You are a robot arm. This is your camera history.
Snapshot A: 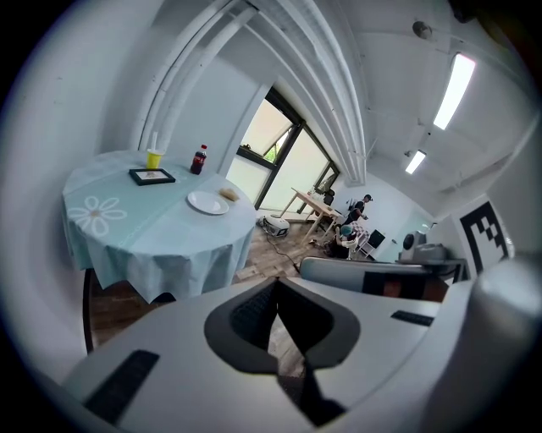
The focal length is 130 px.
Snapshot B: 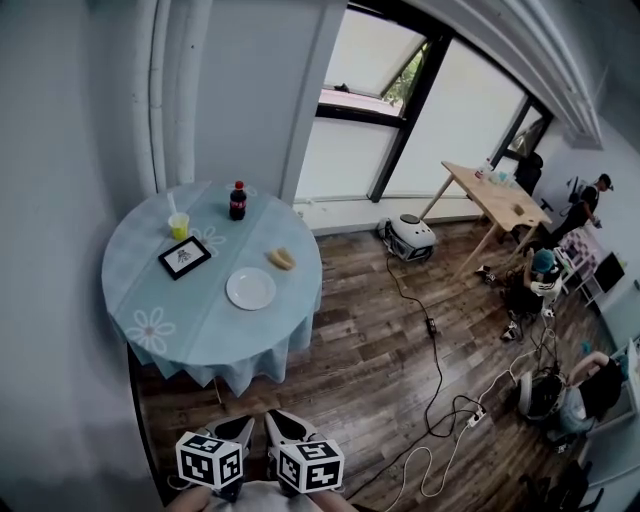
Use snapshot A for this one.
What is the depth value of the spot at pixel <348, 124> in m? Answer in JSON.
{"estimate_m": 1.44}
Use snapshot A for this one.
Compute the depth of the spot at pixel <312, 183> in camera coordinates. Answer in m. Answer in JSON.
{"estimate_m": 3.12}
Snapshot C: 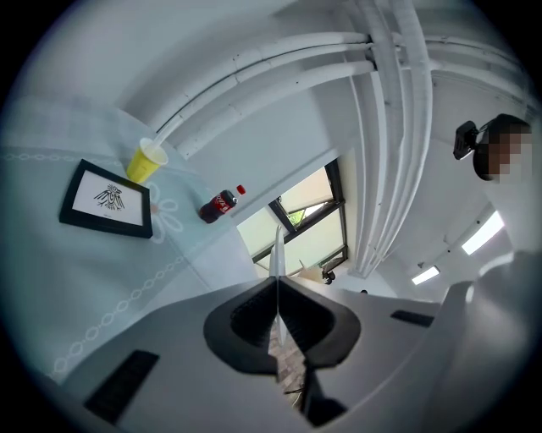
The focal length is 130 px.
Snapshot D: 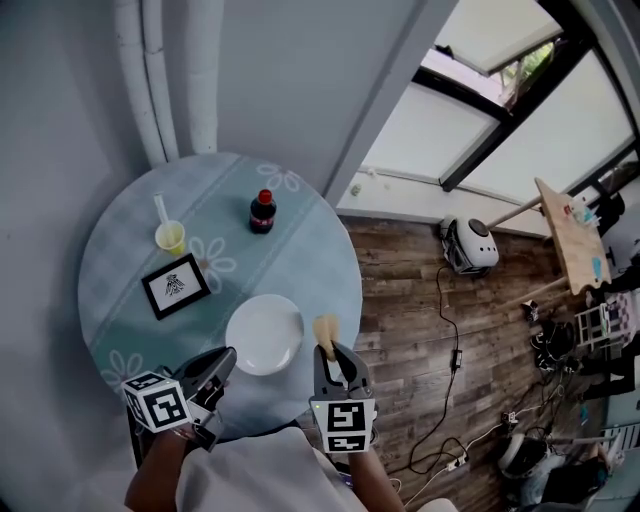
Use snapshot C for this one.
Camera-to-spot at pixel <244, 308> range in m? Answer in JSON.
{"estimate_m": 0.06}
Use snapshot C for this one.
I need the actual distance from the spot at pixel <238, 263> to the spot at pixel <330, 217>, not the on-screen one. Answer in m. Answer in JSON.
{"estimate_m": 1.91}
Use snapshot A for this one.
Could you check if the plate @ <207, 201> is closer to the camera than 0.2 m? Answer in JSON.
{"estimate": false}
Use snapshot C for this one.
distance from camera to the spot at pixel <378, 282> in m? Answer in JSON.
{"estimate_m": 3.03}
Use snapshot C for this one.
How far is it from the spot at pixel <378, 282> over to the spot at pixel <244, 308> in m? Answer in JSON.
{"estimate_m": 4.86}
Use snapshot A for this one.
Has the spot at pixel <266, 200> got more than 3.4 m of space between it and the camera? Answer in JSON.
{"estimate": false}
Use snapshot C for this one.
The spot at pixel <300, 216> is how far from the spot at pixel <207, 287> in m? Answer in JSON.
{"estimate_m": 1.77}
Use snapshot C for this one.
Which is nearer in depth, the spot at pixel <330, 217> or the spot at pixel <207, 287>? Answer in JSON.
{"estimate": "spot at pixel <207, 287>"}
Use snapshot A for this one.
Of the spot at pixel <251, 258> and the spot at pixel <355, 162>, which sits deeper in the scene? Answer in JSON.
{"estimate": "spot at pixel <355, 162>"}
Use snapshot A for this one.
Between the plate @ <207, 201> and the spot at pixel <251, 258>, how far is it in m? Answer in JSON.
{"estimate_m": 1.02}
